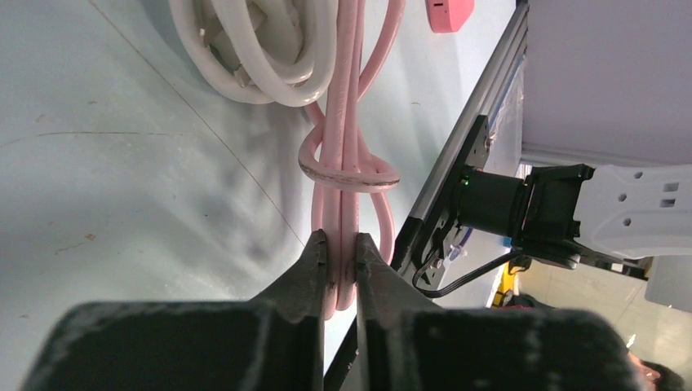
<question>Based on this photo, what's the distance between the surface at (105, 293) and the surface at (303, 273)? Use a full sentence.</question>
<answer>The surface at (303, 273) lies at a distance from the surface at (105, 293) of about 72 mm.</answer>
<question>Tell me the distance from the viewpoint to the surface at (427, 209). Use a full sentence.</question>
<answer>The surface at (427, 209) is at a depth of 332 mm.</answer>
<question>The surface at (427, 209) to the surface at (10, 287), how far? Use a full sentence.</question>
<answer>The straight-line distance between the surface at (427, 209) and the surface at (10, 287) is 290 mm.</answer>
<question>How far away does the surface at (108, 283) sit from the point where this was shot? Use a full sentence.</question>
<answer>The range from the camera to the surface at (108, 283) is 116 mm.</answer>
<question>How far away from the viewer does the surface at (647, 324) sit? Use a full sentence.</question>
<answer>The surface at (647, 324) lies at roughly 3713 mm from the camera.</answer>
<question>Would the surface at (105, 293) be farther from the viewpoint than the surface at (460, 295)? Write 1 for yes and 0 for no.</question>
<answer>0</answer>
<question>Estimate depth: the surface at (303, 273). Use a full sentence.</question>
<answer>The distance from the camera to the surface at (303, 273) is 97 mm.</answer>
